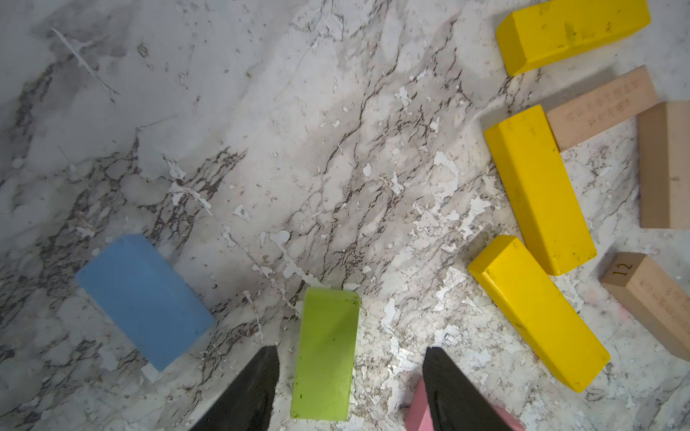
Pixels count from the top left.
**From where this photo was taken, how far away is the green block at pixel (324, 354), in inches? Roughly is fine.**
5 inches

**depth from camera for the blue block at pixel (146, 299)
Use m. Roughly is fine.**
0.12 meters

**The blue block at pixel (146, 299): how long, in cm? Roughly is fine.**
6 centimeters

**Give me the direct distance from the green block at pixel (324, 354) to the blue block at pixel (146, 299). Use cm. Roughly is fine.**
9 centimeters

